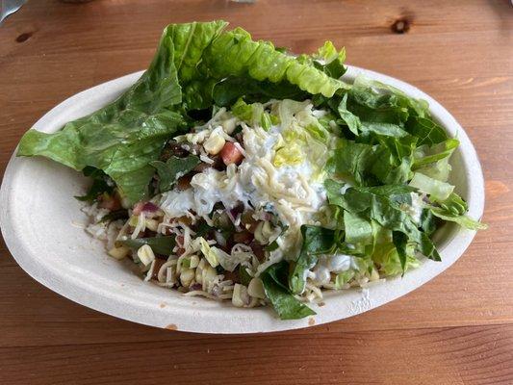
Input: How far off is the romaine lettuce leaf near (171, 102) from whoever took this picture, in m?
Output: around 0.373 m
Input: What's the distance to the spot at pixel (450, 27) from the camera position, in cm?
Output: around 49.6 cm
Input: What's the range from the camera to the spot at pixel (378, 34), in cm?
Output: around 49.4 cm
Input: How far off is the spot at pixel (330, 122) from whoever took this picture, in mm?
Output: around 374 mm
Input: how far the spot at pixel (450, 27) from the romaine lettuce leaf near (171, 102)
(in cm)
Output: around 21.3 cm
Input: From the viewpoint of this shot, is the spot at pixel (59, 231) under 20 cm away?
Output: nope
